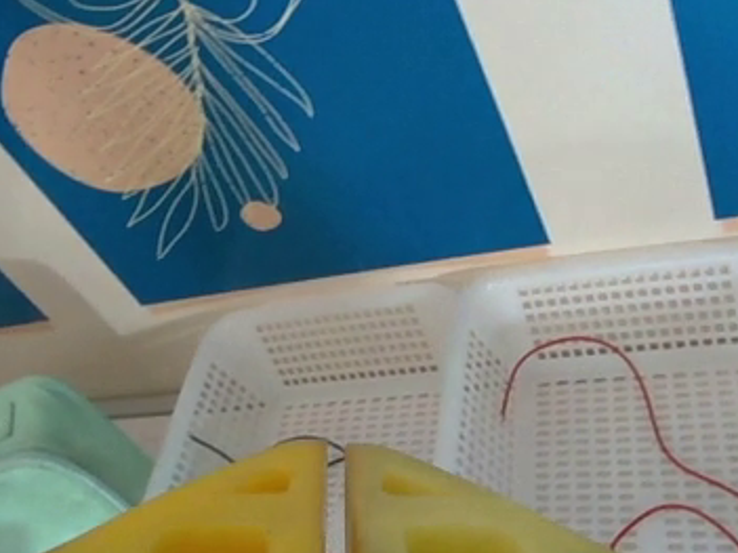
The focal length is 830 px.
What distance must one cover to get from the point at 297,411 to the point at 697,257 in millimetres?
398

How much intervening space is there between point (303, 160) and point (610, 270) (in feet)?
0.849

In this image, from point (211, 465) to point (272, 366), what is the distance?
0.395 feet

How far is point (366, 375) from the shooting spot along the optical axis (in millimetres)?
813

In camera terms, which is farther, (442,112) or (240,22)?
(442,112)

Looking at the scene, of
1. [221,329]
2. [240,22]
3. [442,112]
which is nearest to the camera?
[240,22]

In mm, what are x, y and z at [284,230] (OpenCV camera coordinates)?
(-73, -41, 717)

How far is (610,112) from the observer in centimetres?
56.9

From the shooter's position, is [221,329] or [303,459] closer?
[303,459]

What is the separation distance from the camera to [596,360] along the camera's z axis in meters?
0.723

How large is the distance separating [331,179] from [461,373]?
0.183m

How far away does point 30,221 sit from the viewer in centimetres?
76.4

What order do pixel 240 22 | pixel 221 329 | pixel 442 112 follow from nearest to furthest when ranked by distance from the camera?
pixel 240 22
pixel 442 112
pixel 221 329

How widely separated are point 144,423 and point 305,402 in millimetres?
222

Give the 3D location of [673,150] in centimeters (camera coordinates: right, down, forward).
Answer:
(21.4, -8.9, 58.6)

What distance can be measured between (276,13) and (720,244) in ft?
1.236

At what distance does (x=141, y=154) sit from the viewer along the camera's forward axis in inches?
26.42

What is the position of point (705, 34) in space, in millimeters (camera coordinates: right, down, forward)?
(210, -151, 512)

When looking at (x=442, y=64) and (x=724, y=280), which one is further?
(x=724, y=280)

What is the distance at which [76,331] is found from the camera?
89.9cm

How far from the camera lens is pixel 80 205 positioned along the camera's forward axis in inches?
28.88

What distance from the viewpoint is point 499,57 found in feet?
1.799

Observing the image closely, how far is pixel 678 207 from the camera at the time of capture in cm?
62.8
